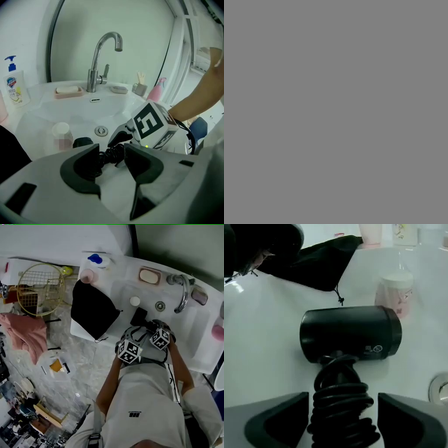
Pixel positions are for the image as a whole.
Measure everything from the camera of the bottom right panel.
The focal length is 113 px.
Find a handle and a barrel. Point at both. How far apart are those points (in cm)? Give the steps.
Handle: pixel (338, 405), depth ≈ 8.2 cm
Barrel: pixel (350, 333), depth ≈ 12.6 cm
Offset across the image ≈ 6.0 cm
Depth offset = 12.6 − 8.2 = 4.4 cm
Total distance = √(offset across the image² + depth offset²) = √(6.0² + 4.4²) = 7.4 cm
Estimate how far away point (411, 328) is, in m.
0.170
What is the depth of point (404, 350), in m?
0.158
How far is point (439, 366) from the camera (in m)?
0.130
